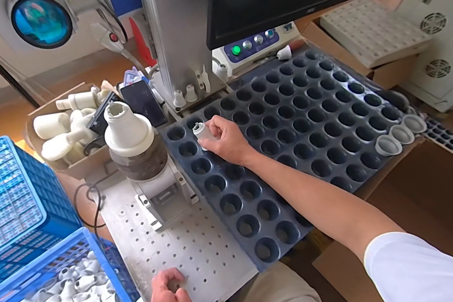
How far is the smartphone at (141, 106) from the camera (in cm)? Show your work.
Edge pixels: (131, 84), (156, 127)
Physical size parallel to the image plane ≈ 13.0 cm
Apparent size = √((156 - 131)² + (127 - 84)²) = 50 px
Focal length ≈ 230 px
Depth = focal length · physical size / apparent size = 230 · 13.0 / 50 = 59.8 cm
